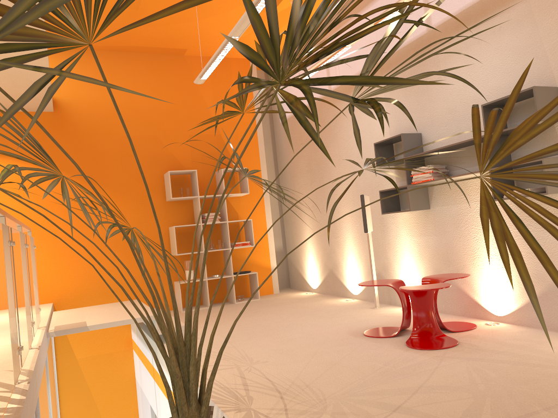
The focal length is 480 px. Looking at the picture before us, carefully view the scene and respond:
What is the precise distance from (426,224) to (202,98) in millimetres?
4168

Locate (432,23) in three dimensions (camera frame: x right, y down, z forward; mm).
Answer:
(1495, -1807, 4693)

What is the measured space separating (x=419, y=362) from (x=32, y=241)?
3.22m

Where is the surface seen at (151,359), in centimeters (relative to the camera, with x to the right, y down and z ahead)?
(-139, 163, 524)

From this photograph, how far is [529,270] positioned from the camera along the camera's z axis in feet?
12.9

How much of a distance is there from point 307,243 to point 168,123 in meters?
2.80

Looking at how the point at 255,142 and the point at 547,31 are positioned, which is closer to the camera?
the point at 547,31

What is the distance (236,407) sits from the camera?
280 centimetres

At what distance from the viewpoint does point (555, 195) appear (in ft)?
12.0

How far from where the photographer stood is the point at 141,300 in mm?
6921

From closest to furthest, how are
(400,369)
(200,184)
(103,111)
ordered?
(400,369), (103,111), (200,184)

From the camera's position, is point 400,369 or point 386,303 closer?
point 400,369

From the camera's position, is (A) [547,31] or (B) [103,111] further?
(B) [103,111]

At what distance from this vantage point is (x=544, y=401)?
2438 mm

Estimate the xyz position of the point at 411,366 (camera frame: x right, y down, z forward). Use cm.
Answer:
(89, 106, 324)

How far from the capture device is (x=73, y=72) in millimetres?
6809

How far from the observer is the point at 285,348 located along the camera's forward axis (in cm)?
411

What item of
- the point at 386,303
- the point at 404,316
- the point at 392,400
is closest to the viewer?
the point at 392,400

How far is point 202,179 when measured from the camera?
742cm

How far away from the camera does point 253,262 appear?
7646mm

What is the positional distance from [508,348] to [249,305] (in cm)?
396

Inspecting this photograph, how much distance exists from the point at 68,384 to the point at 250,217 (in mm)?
3457

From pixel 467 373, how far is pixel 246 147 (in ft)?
7.42
